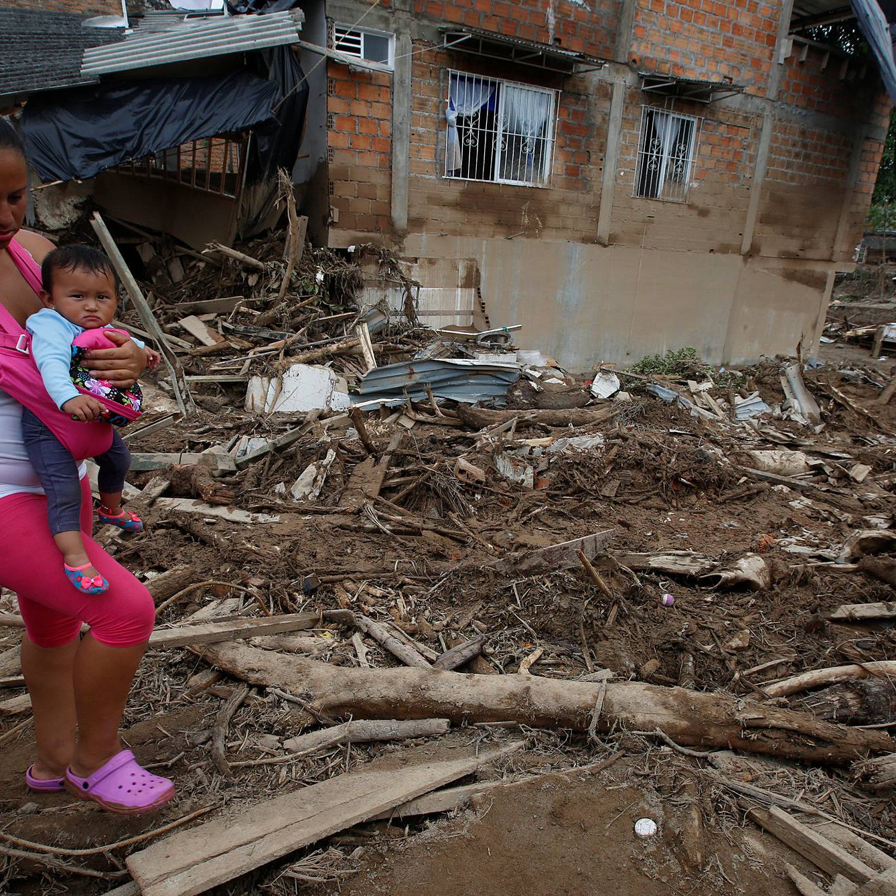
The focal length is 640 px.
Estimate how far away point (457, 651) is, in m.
3.463
